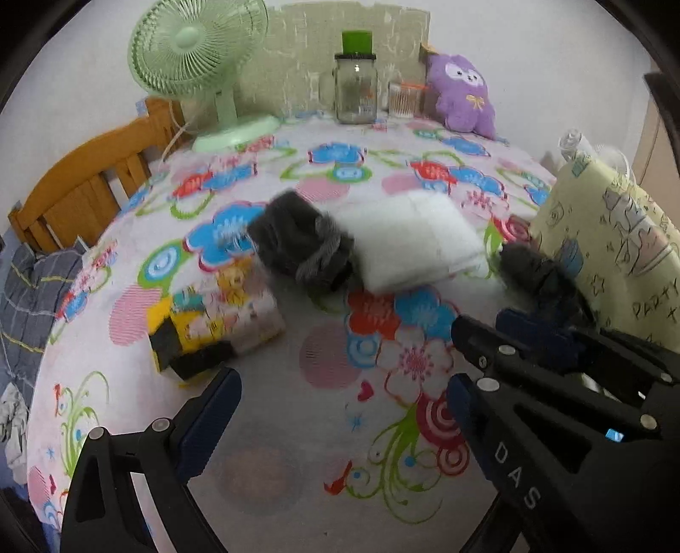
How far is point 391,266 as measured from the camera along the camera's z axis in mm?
147

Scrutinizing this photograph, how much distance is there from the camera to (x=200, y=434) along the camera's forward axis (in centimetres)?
6.8

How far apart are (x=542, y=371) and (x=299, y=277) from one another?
0.393ft

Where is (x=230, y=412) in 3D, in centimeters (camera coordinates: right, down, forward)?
(-4.6, 4.7, 9.3)

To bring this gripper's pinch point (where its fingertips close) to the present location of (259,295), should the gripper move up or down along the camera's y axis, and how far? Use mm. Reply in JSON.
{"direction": "up", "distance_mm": 36}

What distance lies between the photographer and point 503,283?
16.1 centimetres

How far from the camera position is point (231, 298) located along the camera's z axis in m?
0.127

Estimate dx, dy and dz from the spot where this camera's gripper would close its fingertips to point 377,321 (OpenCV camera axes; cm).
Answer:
(2.0, -2.1, 1.5)

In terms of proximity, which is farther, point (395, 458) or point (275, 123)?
point (275, 123)

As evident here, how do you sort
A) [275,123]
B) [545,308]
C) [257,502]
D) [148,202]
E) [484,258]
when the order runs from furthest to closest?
[275,123] > [148,202] > [484,258] > [545,308] > [257,502]

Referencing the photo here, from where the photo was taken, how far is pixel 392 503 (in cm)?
8.7

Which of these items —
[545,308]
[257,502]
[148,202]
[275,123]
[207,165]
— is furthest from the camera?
[275,123]

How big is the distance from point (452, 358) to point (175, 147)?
0.654 metres

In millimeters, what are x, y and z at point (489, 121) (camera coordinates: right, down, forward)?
(296, -353, 377)

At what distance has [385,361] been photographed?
0.131 m

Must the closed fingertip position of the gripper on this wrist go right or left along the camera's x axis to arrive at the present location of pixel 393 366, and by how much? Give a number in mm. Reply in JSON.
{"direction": "right", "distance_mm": 26}

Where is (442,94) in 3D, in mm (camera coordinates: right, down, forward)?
(198, -404, 377)

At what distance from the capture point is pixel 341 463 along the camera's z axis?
10.0 cm

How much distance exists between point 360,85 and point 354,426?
47.6 centimetres

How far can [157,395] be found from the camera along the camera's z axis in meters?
0.116

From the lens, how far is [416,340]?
5.42 inches

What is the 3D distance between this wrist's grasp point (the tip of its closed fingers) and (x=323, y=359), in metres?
0.010

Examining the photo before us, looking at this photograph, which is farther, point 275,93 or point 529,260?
point 275,93

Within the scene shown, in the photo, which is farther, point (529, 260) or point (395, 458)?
point (529, 260)

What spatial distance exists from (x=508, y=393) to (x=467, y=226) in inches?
5.46

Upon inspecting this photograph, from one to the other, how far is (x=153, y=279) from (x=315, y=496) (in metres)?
0.193

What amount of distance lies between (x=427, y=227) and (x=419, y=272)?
0.115 ft
